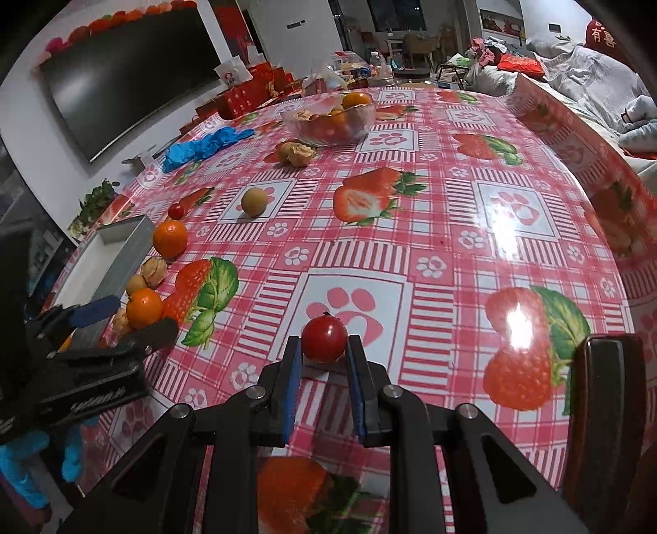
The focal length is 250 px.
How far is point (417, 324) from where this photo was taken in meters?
0.132

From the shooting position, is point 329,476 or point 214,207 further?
point 214,207

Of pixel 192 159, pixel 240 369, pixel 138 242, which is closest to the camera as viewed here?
pixel 240 369

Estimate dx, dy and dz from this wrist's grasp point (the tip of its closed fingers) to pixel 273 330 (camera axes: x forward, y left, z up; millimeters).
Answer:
(25, 32, 5)

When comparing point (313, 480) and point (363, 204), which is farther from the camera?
point (363, 204)

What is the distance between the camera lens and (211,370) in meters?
0.147

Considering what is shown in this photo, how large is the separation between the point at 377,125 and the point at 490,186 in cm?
20.2

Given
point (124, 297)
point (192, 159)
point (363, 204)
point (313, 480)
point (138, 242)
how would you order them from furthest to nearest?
point (192, 159) → point (138, 242) → point (124, 297) → point (363, 204) → point (313, 480)

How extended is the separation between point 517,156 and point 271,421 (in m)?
0.337

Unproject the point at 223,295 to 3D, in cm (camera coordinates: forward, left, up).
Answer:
(18.3, 7.5, -1.1)

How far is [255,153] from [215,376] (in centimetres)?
32.8

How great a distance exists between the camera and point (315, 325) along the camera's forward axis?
0.385 ft

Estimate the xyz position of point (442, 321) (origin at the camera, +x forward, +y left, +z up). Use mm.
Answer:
(129, -67, -22)

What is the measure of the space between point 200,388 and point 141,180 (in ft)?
1.669

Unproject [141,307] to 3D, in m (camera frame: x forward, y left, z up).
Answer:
(0.167, 0.147, -0.021)

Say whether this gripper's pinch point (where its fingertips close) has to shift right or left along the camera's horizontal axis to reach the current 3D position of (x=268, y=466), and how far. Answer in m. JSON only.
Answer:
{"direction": "left", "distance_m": 0.029}

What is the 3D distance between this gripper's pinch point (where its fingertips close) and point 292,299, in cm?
4.8

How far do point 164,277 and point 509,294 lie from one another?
0.290 meters

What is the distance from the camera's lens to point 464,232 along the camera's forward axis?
161 mm

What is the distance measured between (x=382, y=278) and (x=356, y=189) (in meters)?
0.103

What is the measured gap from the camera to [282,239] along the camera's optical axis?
0.204 meters

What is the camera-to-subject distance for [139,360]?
113 millimetres

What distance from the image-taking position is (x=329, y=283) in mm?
164

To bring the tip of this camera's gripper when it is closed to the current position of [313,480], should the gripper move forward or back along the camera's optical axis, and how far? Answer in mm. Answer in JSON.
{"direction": "back", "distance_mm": 35}

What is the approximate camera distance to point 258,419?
66mm

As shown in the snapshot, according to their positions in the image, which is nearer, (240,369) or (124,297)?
(240,369)

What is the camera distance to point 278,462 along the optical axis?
0.103 meters
